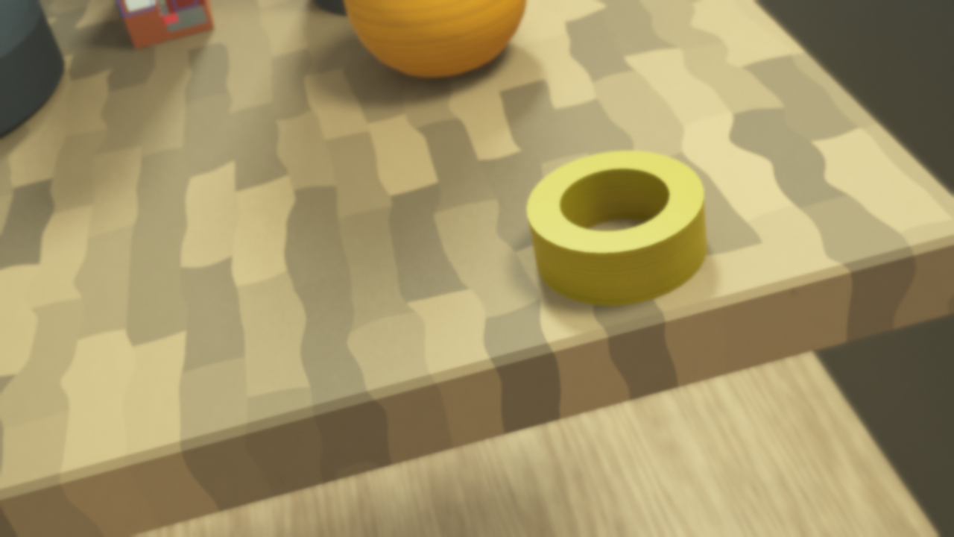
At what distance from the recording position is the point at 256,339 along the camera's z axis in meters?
0.342

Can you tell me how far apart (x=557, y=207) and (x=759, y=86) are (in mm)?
115

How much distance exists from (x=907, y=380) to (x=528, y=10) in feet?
2.488

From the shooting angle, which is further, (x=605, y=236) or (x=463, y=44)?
(x=463, y=44)

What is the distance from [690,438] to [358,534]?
1.242 feet

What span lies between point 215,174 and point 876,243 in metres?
0.231

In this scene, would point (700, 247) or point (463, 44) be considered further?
point (463, 44)

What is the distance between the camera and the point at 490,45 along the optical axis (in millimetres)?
430

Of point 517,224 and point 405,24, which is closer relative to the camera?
point 517,224

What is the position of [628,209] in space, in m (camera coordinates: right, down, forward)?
(0.047, -0.018, 0.356)

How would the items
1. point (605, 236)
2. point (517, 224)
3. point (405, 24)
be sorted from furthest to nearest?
point (405, 24), point (517, 224), point (605, 236)

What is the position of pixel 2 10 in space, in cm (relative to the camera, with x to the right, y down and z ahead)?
(-20.4, -11.1, 49.7)

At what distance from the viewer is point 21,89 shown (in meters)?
0.477

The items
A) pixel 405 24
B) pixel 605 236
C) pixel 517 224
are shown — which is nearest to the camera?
pixel 605 236

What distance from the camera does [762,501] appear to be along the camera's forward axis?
1195 millimetres

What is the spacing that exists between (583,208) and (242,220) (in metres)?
0.121

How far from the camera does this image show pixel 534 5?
0.492 m

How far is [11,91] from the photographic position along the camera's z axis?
0.473 metres

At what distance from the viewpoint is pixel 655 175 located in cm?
34.1

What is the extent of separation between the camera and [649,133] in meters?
0.396

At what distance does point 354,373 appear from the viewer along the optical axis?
12.71 inches

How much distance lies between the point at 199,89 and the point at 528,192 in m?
0.175

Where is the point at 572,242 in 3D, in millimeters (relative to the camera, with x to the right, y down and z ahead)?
(26, -7, 322)
